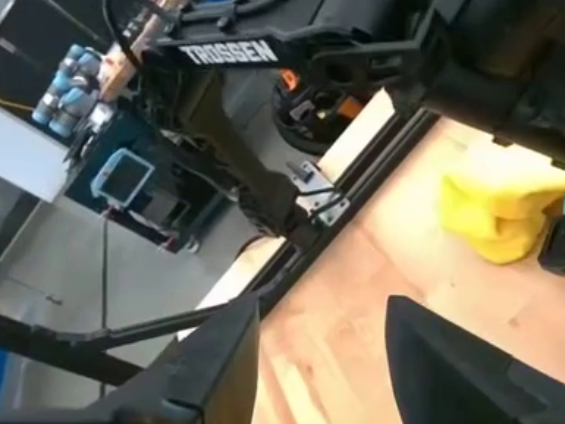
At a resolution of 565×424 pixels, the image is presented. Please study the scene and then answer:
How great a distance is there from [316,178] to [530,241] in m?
0.393

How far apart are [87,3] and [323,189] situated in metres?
4.168

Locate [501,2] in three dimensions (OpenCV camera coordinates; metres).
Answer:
(0.094, -0.090, 0.207)

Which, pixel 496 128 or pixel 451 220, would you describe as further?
pixel 451 220

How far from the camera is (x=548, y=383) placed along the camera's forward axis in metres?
0.065

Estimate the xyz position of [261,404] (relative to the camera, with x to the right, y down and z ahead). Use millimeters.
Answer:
(-30, 284, 688)

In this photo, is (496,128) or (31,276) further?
(31,276)

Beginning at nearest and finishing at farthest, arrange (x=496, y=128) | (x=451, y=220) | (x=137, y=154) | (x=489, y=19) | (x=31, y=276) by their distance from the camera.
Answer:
(x=489, y=19)
(x=496, y=128)
(x=451, y=220)
(x=137, y=154)
(x=31, y=276)

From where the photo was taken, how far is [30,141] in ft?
15.862

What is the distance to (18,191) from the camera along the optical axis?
16.471 ft

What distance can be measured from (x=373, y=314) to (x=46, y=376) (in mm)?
4122

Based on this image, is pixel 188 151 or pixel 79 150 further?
pixel 79 150

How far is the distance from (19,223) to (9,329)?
5.153m

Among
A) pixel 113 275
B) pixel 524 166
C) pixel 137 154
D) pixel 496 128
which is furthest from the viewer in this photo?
pixel 113 275

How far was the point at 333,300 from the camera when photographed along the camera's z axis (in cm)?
69.0

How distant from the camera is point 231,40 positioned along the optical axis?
33.8 cm

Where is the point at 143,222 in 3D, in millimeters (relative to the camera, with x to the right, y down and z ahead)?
(-856, 65, 2913)

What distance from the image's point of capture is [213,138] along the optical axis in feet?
1.696

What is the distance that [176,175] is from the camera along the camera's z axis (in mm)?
2908

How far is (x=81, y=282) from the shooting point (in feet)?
14.728

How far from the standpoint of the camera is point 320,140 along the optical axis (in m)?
1.859

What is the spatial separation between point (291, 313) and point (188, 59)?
1.513ft

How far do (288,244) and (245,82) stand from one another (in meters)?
2.640
